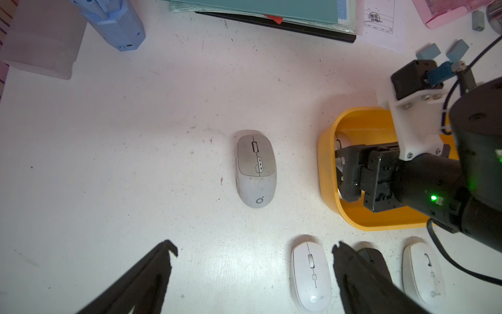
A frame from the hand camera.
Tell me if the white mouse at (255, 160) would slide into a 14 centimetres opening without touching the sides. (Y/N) Y.
